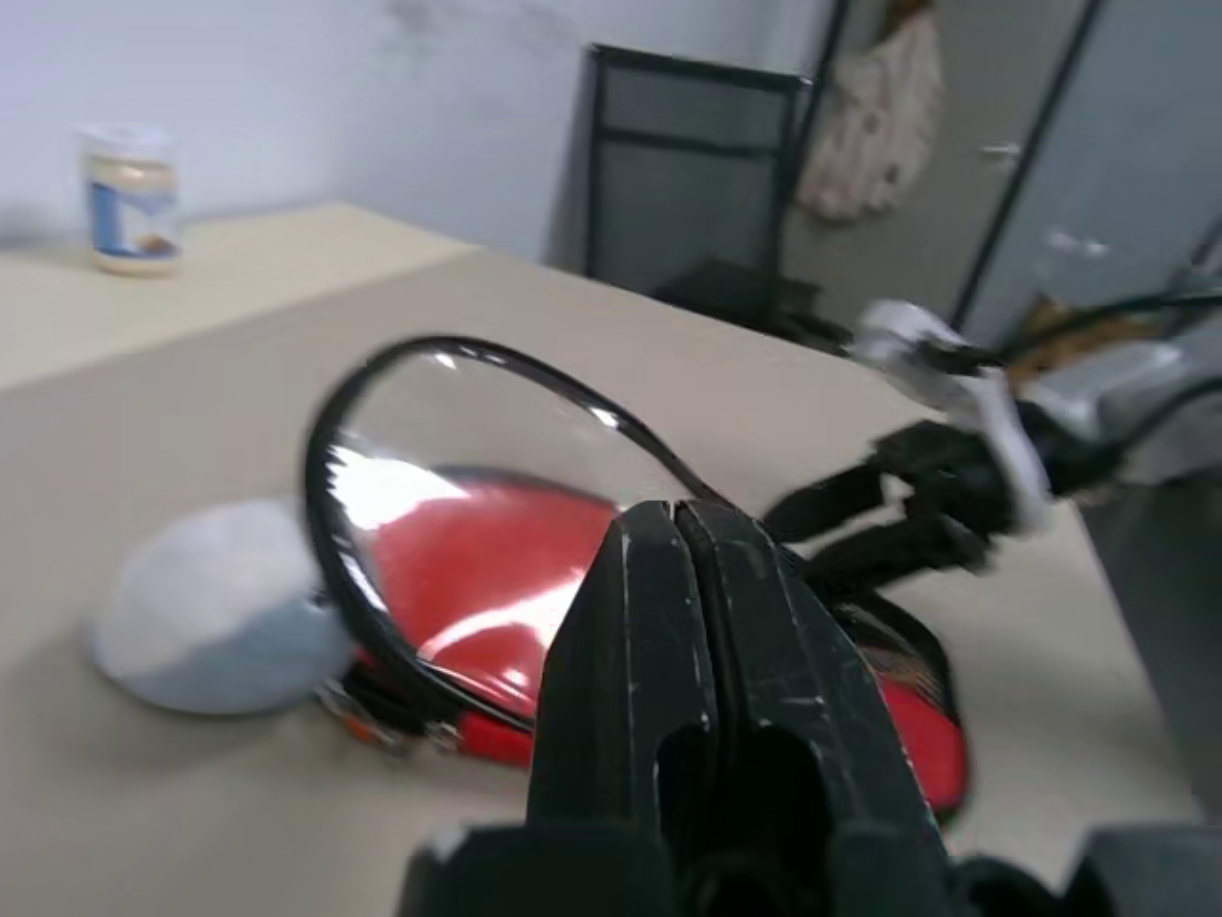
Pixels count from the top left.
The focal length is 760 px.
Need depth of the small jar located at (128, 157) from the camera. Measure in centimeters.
~53.3cm
